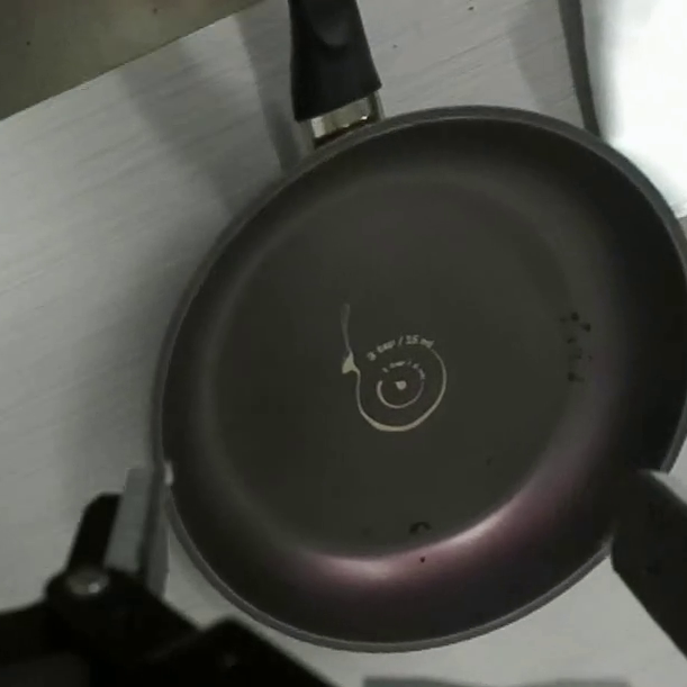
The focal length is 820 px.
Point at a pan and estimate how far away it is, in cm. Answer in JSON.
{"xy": [430, 374], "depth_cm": 50.4}
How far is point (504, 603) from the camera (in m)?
0.514
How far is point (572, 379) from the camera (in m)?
0.516
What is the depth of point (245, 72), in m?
0.436
